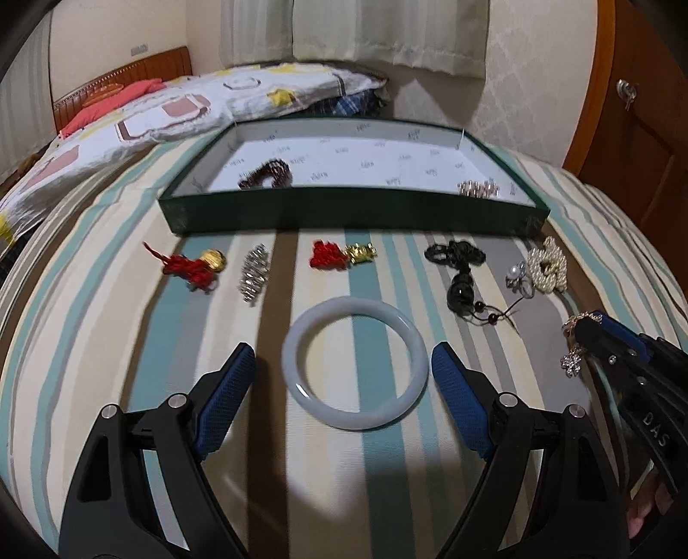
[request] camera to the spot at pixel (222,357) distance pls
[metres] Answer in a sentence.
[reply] The distance from the camera to the spot at pixel (222,357) comes out to 0.121 meters.
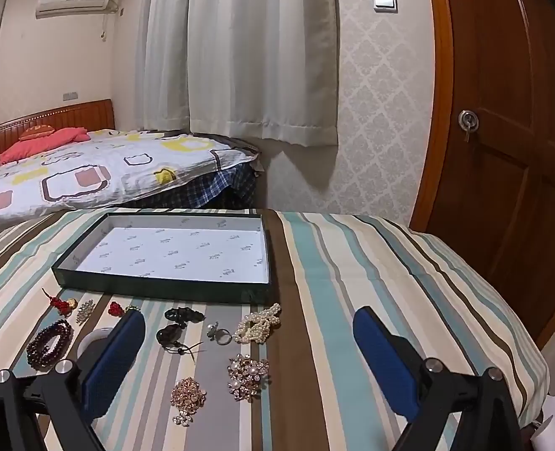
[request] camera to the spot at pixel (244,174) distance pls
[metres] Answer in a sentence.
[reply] The distance from the camera to the spot at pixel (244,174) comes out to 1.152 meters.
